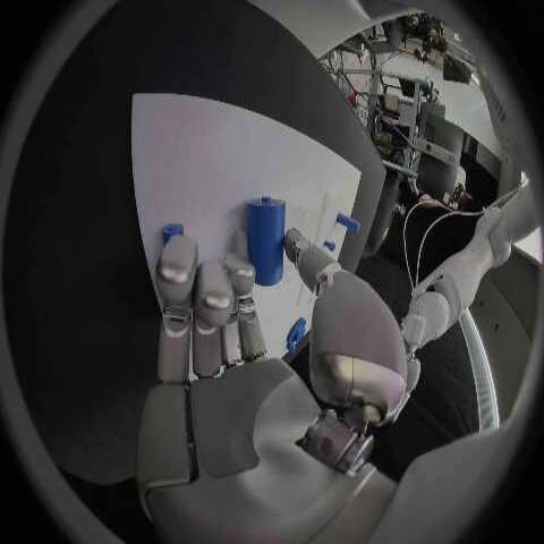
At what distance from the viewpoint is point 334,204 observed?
227 mm

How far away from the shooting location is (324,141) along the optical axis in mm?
157

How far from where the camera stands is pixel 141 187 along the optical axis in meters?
0.07

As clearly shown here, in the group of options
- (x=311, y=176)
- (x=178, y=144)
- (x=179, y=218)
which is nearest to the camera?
(x=178, y=144)

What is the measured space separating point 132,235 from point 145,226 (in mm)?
13

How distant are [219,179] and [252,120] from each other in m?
0.04

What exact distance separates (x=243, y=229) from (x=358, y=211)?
0.36 meters

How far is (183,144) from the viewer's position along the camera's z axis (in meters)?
0.07

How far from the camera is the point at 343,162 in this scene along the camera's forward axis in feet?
0.66

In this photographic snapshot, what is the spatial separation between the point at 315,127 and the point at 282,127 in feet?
0.18

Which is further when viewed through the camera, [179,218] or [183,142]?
[179,218]

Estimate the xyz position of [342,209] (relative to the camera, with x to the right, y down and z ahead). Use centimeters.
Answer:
(14.3, -9.5, 26.0)

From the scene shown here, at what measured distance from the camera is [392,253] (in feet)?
7.81

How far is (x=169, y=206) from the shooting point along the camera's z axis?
85 mm

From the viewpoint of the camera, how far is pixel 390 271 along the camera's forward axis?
2.20m

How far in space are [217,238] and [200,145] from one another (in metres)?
0.06

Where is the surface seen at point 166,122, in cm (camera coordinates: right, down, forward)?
(-6.0, -7.0, 6.1)

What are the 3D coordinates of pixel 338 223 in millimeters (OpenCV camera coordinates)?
(135, -73, 268)

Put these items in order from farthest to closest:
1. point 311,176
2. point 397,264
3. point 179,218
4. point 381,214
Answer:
point 397,264 > point 381,214 > point 311,176 > point 179,218

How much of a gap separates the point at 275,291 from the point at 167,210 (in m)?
0.16

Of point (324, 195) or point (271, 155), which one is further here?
point (324, 195)

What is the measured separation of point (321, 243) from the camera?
24.0cm

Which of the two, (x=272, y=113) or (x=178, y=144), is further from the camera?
(x=272, y=113)
